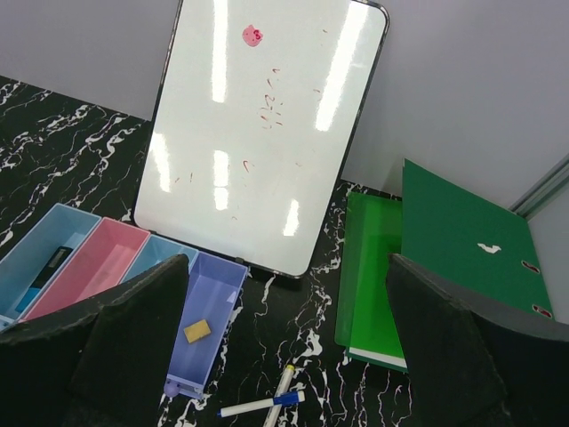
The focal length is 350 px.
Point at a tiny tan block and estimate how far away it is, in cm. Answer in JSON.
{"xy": [196, 331], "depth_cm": 47.9}
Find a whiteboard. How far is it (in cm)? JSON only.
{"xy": [255, 120], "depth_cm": 51.8}
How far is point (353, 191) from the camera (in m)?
0.718
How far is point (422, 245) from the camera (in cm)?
49.8
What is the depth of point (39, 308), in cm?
42.0
